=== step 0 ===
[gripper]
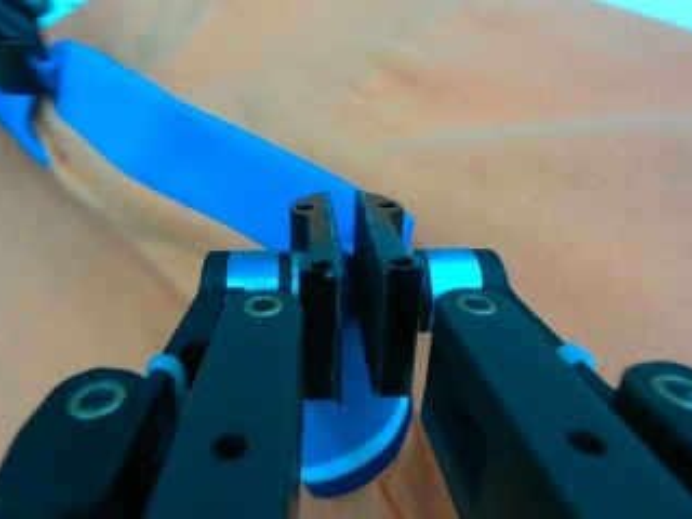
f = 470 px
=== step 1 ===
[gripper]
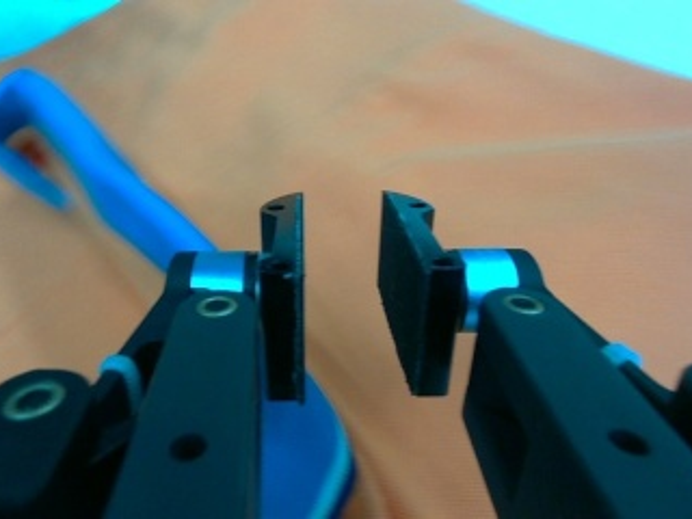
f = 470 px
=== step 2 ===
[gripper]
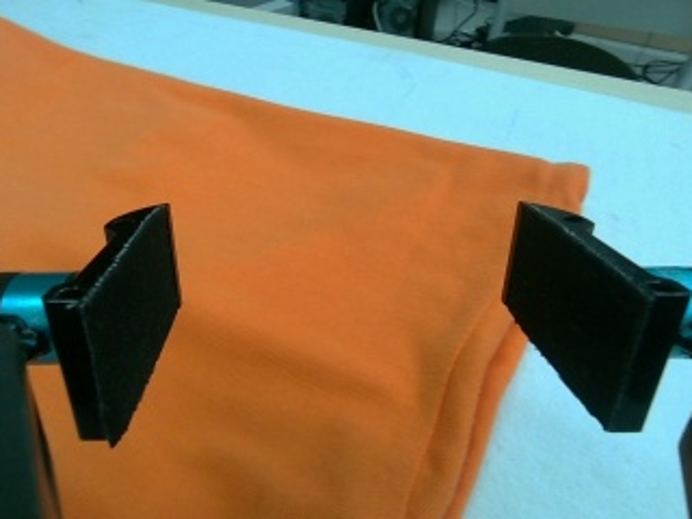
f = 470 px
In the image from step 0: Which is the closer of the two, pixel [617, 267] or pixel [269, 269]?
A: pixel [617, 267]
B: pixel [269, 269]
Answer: B: pixel [269, 269]
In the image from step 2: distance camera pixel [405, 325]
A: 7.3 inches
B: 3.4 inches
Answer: A: 7.3 inches
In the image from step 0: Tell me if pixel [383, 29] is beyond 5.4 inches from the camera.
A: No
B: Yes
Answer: B: Yes
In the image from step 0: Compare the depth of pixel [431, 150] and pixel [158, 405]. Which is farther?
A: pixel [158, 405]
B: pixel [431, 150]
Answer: B: pixel [431, 150]
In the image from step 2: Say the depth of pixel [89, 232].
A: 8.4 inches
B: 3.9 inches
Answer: A: 8.4 inches
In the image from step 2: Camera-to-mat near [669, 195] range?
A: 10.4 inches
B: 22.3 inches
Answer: A: 10.4 inches
